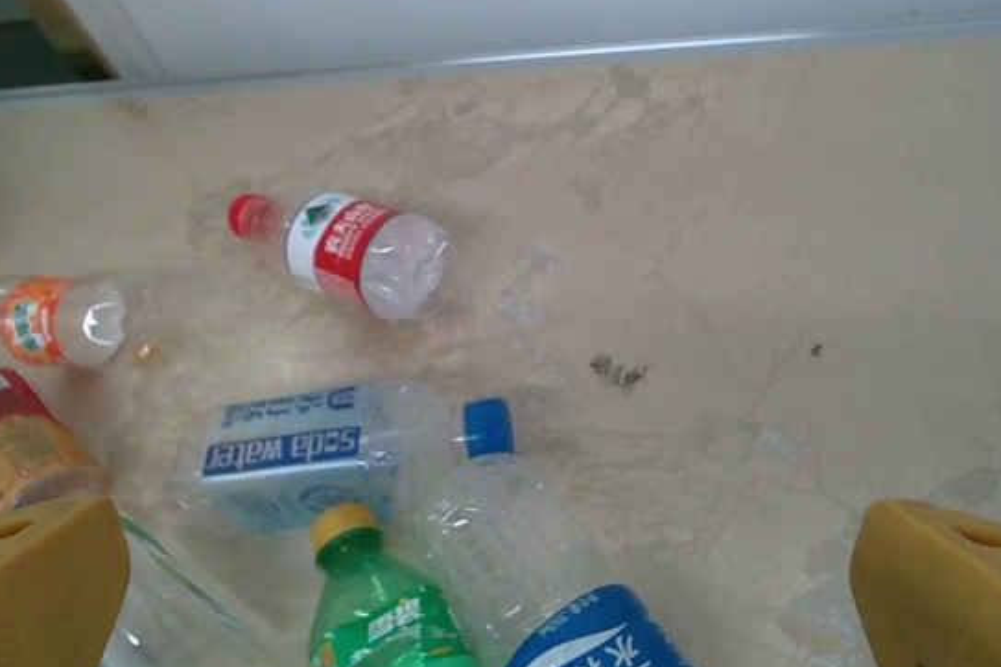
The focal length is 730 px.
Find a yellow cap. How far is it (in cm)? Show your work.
Pixel: (353, 514)
Endpoints: (311, 536), (371, 511)
Size in pixels = sqrt((371 - 311)^2 + (536 - 511)^2) = 65 px
Real size: about 2.8 cm
Distance = focal length * real size / size in pixels = 730 * 2.8 / 65 = 31.4 cm
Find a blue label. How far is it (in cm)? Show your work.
Pixel: (235, 457)
Endpoints: (205, 461), (359, 440)
Size in pixels = sqrt((359 - 205)^2 + (461 - 440)^2) = 155 px
Real size: about 7.4 cm
Distance = focal length * real size / size in pixels = 730 * 7.4 / 155 = 34.9 cm
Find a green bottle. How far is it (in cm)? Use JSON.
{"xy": [389, 653], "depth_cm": 26.8}
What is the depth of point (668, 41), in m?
0.559
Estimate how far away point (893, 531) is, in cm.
8.5
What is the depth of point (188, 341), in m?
0.471
